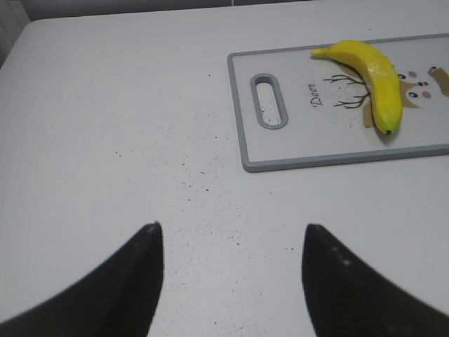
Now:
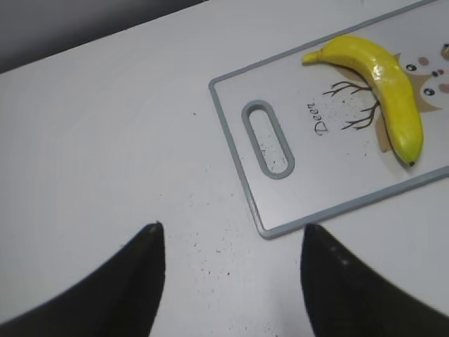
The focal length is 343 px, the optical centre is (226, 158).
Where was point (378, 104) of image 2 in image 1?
[368, 94]
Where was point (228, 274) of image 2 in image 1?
[206, 190]
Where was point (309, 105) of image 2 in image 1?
[309, 85]
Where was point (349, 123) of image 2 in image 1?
[341, 103]
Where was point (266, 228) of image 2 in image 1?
[251, 161]
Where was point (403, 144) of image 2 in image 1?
[384, 116]
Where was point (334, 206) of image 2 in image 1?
[315, 157]
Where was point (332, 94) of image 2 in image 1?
[331, 81]
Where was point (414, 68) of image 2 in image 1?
[404, 77]
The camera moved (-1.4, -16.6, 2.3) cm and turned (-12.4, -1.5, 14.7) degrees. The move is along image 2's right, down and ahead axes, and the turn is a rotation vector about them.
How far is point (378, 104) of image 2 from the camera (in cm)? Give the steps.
In image 1: (368, 94)
Lens distortion: small
Without the rotation = (368, 94) rotated by (12.4, 1.5, -14.7) degrees = (358, -27)
Parallax in y = -27 − 104 = -131 px
Pixels from centre = -27 − 158 = -185 px
Depth = (focal length × move down − pixels from centre × move ahead) ÷ parallax = (343 × (-16.6) − (-185) × 2.3) ÷ (-131) = (-5693.8 − (-425.5)) ÷ (-131) = -5268.3 ÷ (-131) = 40.2 cm
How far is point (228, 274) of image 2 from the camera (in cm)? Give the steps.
In image 1: (206, 190)
Lens distortion: small
Without the rotation = (206, 190) rotated by (12.4, 1.5, -14.7) degrees = (214, 119)
Parallax in y = 119 − 274 = -155 px
Pixels from centre = 119 − 158 = -39 px
Depth = (focal length × move down − pixels from centre × move ahead) ÷ parallax = (343 × (-16.6) − (-39) × 2.3) ÷ (-155) = (-5693.8 − (-89.7)) ÷ (-155) = -5604.1 ÷ (-155) = 36.2 cm
